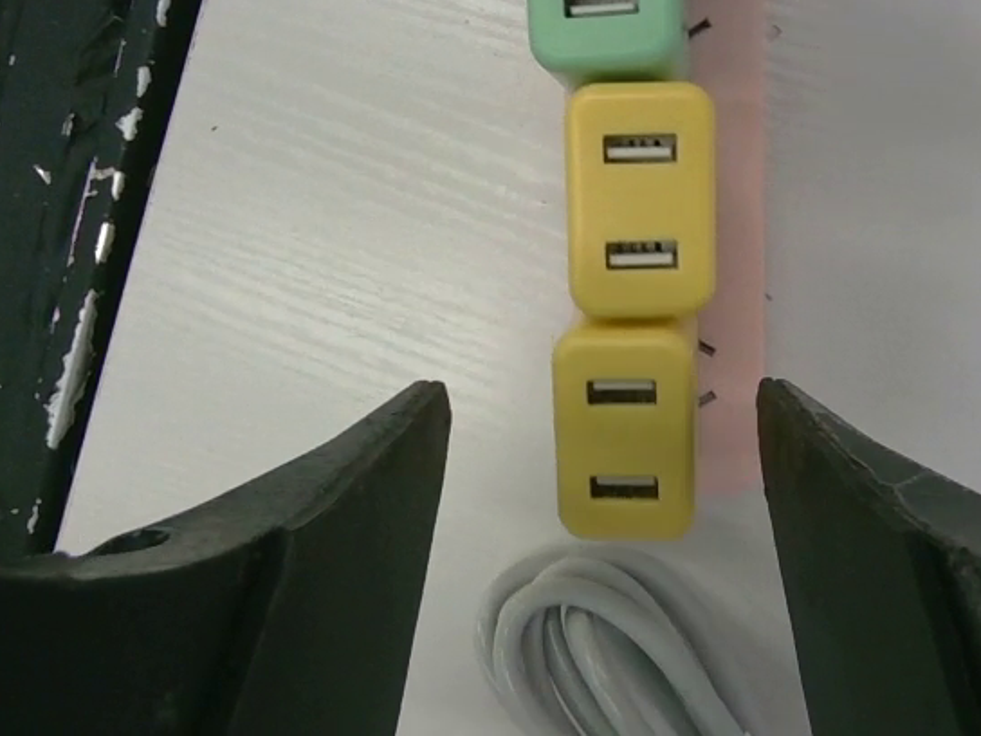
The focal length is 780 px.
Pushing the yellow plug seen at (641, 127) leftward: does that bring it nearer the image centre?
yes
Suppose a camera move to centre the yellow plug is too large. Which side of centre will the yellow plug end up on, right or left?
left
